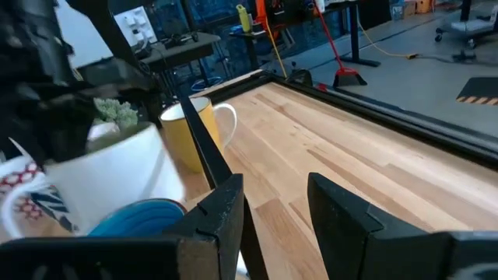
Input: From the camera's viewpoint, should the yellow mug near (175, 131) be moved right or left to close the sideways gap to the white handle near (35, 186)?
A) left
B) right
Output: A
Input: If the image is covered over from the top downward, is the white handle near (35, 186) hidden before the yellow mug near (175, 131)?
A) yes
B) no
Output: B
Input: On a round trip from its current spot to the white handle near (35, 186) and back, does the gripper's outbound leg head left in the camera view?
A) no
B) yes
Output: B
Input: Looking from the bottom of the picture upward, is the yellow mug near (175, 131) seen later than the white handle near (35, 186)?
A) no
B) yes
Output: B
